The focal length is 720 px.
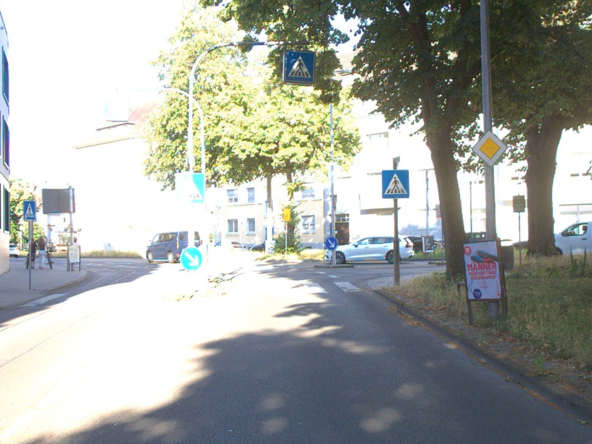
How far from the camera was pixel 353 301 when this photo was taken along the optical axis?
54.5ft

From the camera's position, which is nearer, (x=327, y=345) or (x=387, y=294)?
(x=327, y=345)

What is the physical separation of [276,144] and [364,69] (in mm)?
26578

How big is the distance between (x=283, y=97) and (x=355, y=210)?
19.7m

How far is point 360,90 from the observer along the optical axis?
20.6m

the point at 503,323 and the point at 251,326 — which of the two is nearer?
the point at 503,323

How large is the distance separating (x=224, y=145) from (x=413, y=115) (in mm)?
29066

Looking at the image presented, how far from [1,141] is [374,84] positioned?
21.1 m

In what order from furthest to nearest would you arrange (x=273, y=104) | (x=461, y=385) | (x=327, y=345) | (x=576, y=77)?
(x=273, y=104) → (x=576, y=77) → (x=327, y=345) → (x=461, y=385)

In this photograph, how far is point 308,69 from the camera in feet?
61.2

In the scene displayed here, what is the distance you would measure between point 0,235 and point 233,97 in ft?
67.9

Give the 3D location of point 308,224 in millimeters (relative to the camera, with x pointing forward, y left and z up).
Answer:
(67005, -1183, -256)

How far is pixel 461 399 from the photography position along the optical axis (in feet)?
22.3

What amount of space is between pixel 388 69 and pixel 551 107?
558 centimetres

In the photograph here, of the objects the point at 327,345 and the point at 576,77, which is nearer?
the point at 327,345

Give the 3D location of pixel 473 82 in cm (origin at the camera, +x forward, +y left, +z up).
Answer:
(1685, -414, 311)

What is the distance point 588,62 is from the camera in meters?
15.6

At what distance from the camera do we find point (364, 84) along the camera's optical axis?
16.9 meters

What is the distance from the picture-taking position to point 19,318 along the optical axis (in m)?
14.7

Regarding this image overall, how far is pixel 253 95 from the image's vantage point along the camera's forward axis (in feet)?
156

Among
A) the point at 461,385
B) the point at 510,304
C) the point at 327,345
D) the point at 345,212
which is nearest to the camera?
the point at 461,385

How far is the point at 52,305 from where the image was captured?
1787cm

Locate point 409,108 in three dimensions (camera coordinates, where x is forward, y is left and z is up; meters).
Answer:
(18.20, -2.86, 2.75)
